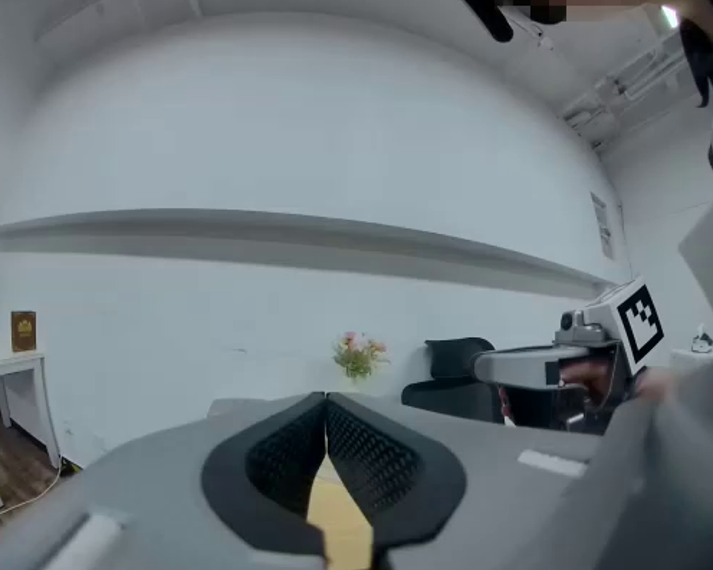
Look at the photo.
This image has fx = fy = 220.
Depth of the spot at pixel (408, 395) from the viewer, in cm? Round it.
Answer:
80 cm
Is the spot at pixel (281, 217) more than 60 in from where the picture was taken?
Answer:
no
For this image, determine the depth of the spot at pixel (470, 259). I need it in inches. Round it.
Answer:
44 in
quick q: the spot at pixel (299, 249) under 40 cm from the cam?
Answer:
no
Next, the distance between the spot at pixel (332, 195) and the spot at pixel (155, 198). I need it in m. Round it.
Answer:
0.69 m
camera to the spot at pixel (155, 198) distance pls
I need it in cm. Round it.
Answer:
59 cm
